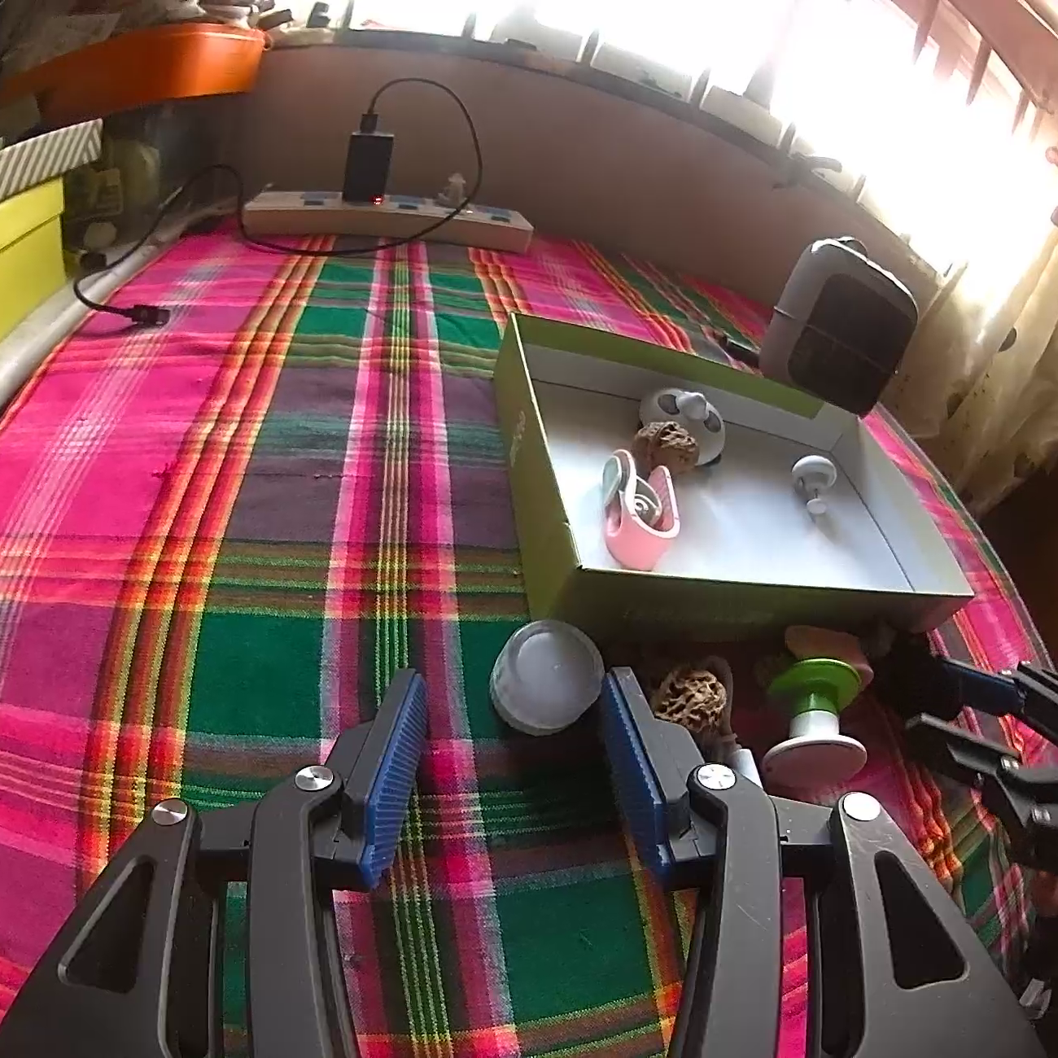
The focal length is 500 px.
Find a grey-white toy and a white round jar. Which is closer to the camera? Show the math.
Grey-white toy: at (684, 412), depth ~ 22.0 cm
White round jar: at (546, 688), depth ~ 11.9 cm
Depths: 11.9 < 22.0
Closer: white round jar
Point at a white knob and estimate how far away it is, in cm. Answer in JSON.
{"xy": [812, 481], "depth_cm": 23.2}
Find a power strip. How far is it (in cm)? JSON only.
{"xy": [391, 216], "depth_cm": 33.8}
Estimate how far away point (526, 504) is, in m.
0.165
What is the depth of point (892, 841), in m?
0.052
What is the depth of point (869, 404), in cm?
31.6
